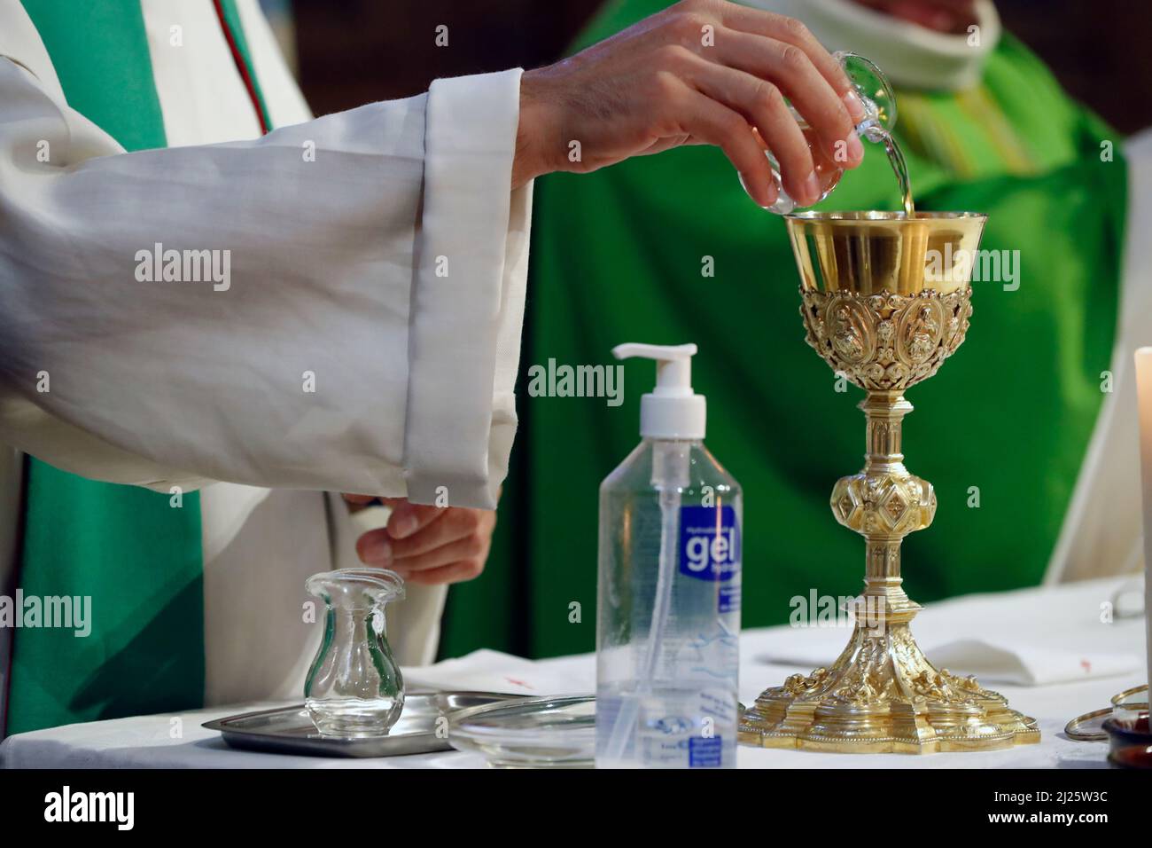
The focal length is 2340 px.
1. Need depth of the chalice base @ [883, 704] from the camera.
121.9 cm
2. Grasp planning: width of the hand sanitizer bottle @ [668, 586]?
6.3 cm
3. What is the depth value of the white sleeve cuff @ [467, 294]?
116.0 cm
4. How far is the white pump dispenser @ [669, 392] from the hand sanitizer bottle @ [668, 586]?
8.9 cm
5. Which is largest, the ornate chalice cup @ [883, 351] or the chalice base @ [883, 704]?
The ornate chalice cup
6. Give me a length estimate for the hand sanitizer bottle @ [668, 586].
19.2 cm
